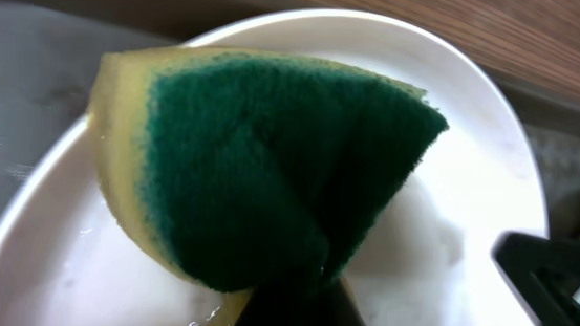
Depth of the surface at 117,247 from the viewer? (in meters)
Looks like 0.088 meters.
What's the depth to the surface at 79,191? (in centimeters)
Roughly 8.0 centimeters from the viewpoint.
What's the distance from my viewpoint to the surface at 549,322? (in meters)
Somewhere near 0.126 meters.
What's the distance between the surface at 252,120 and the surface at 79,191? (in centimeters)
About 4.4 centimeters apart.
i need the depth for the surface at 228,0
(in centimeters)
Its depth is about 9.6 centimeters.
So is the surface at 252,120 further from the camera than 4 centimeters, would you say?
yes
